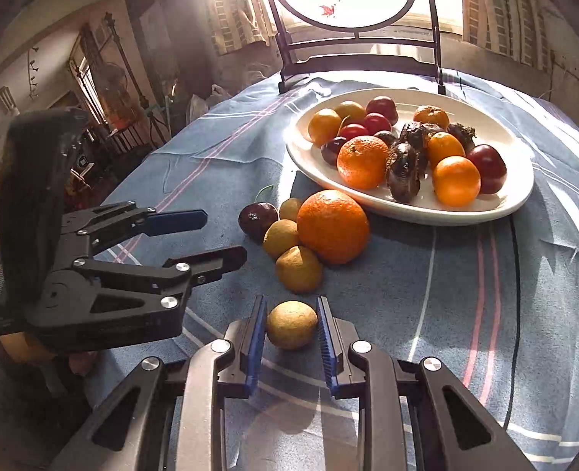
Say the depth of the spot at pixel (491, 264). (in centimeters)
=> 11.8 centimeters
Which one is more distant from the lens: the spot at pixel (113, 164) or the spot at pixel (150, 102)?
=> the spot at pixel (113, 164)
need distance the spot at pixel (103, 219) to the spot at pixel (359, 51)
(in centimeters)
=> 127.7 centimeters
